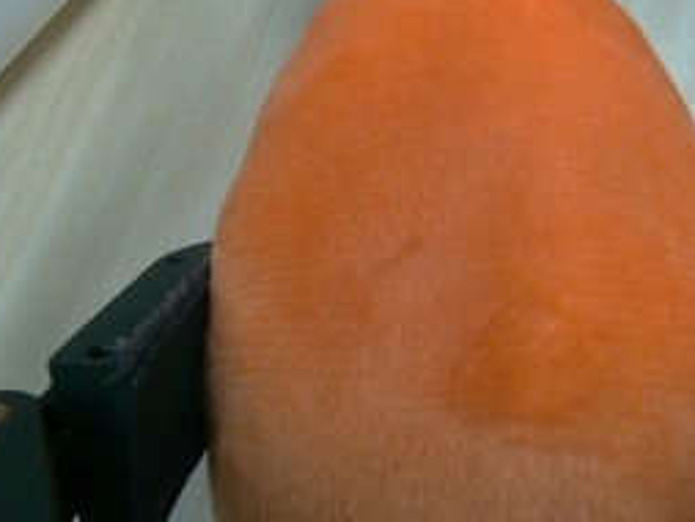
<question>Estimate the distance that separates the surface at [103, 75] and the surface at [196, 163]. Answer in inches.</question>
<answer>1.2 in</answer>
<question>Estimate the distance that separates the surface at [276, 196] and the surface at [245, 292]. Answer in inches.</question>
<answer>0.5 in</answer>
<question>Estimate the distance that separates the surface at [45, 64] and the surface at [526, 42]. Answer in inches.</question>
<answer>4.5 in</answer>
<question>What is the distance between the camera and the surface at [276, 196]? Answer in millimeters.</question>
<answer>74 mm</answer>
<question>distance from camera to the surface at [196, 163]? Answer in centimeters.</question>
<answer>12.8 cm</answer>
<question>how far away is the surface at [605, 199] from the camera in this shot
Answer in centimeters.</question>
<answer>6.2 cm</answer>
